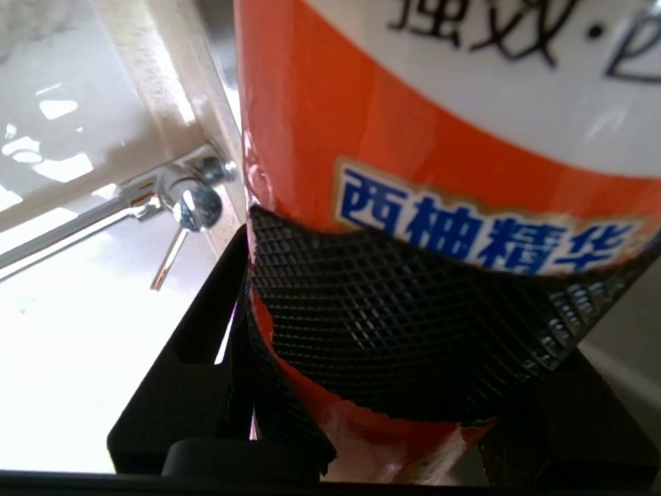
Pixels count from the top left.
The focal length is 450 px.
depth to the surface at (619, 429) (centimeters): 7.8
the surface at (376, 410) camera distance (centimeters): 7.6
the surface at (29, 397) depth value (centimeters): 53.5
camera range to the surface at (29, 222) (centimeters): 45.5
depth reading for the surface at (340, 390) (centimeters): 7.5
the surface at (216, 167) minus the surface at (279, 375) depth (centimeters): 37.1
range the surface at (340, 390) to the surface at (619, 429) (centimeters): 4.9
